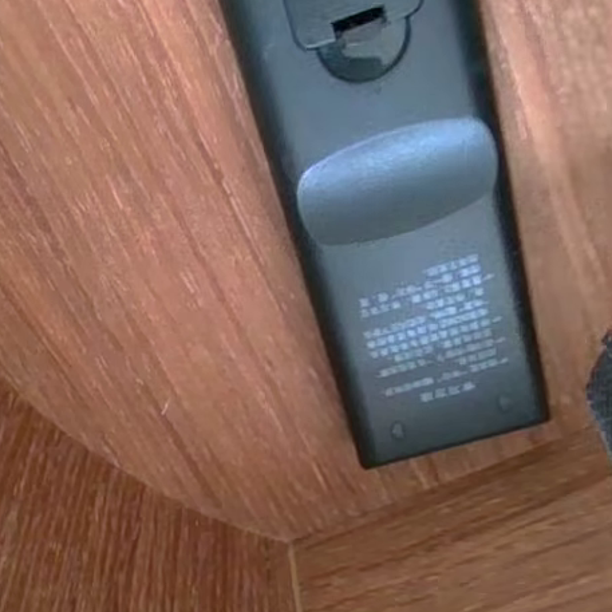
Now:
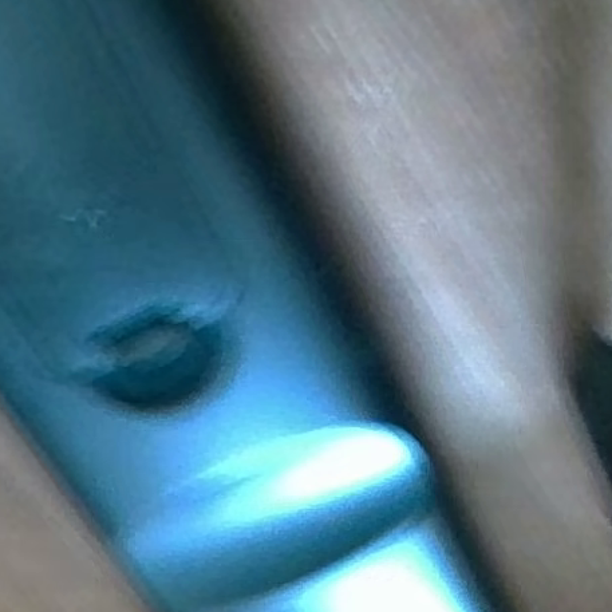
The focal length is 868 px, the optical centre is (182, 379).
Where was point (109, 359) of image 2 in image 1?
[336, 43]
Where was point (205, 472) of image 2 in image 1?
[365, 140]
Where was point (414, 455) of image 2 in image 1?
[490, 153]
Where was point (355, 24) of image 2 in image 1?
out of view
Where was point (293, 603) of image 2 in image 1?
[390, 250]
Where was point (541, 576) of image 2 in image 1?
[543, 290]
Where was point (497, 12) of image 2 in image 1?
out of view
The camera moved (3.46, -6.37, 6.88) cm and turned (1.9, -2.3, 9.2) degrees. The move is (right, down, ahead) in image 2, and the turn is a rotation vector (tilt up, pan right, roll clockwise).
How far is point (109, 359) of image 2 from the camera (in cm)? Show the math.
Same point in image 1: (336, 43)
Lens distortion: small
Without the rotation = (336, 43) rotated by (-1.9, 2.3, -9.2) degrees = (317, 51)
Shift in y = 51 - 359 = -308 px
Pixels from centre = 51 - 379 = -328 px
Depth = (focal length * move down - pixels from centre * move ahead) / shift = (868 * (-6.37) - (-328) * 6.88) / (-308) = (-5529.16 - (-2256.64)) / (-308) = -3272.52 / (-308) = 10.6 cm
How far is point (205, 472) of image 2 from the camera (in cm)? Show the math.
Same point in image 1: (365, 140)
Lens distortion: small
Without the rotation = (365, 140) rotated by (-1.9, 2.3, -9.2) degrees = (361, 140)
Shift in y = 140 - 472 = -332 px
Pixels from centre = 140 - 379 = -239 px
Depth = (focal length * move down - pixels from centre * move ahead) / shift = (868 * (-6.37) - (-239) * 6.88) / (-332) = (-5529.16 - (-1644.32)) / (-332) = -3884.84 / (-332) = 11.7 cm
